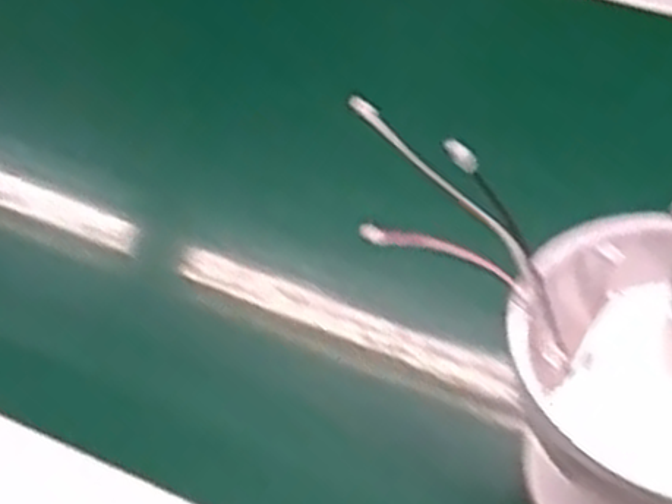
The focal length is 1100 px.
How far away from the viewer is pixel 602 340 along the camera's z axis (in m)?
0.36

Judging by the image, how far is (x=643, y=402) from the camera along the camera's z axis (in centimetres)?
34.9

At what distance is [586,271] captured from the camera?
0.40 meters

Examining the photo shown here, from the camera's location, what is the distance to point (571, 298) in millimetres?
387

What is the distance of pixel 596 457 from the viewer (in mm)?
338

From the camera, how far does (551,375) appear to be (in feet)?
1.17
